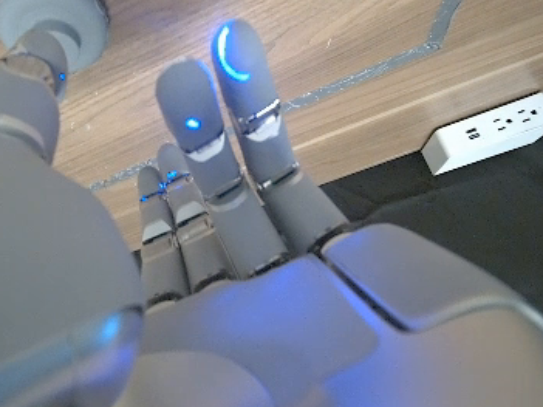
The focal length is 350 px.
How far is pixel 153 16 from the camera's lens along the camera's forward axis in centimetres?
21.0

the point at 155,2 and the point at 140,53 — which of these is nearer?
the point at 155,2

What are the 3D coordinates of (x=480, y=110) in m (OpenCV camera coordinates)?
(0.281, -0.119, 0.546)

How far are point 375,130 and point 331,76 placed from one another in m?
0.164

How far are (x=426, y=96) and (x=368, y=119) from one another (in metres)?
0.065

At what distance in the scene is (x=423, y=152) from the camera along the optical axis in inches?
23.85

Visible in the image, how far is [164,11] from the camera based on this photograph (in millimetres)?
211

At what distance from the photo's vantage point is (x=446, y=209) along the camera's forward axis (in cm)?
58.8

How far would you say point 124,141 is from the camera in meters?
0.309

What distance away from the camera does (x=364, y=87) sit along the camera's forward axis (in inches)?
14.98

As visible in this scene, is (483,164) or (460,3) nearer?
(460,3)

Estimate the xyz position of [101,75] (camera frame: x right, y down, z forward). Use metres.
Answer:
(-0.124, -0.086, 0.233)

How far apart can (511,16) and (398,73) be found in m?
0.097

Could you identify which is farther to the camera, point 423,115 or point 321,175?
point 321,175

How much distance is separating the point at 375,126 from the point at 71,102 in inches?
14.25

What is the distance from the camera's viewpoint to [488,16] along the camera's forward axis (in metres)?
0.348

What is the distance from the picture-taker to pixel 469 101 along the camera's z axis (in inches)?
19.79
